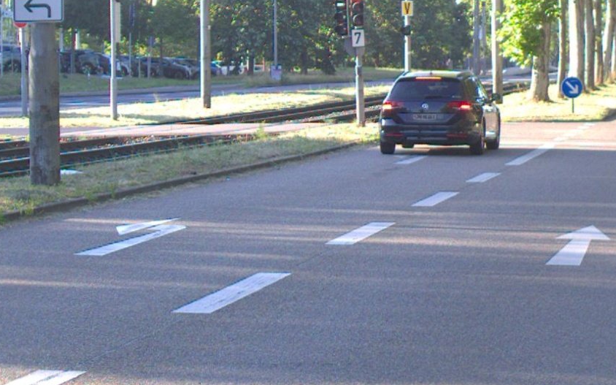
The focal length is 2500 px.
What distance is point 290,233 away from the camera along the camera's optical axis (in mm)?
22530

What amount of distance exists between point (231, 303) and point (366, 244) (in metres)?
5.29

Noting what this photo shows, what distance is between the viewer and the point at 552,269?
18797mm

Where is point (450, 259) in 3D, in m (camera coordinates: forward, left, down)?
(19.45, -1.11, 0.52)

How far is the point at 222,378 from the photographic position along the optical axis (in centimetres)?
1210

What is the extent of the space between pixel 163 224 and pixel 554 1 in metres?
56.5

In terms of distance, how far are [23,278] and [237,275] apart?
1.52m

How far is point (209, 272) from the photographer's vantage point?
18.4 meters

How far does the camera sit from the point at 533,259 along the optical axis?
64.6 ft

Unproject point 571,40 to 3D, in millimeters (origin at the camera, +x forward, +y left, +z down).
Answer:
(79015, -8320, -4768)

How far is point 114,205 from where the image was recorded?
26.1 metres

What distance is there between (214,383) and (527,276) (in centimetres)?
665

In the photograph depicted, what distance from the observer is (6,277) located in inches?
691

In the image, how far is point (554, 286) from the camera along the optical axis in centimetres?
1752

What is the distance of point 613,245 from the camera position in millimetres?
21180

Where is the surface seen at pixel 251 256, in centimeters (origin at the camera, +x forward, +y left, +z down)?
(1985, 45, 50)
